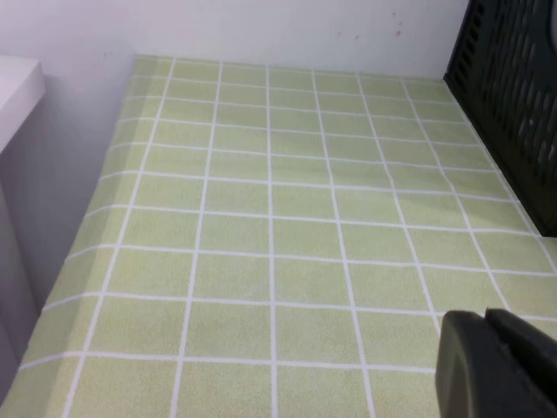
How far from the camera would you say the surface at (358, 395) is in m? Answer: 0.270
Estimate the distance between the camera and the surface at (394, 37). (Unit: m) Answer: 0.574
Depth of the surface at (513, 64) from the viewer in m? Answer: 0.463
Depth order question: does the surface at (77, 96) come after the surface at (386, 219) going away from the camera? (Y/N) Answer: Y.
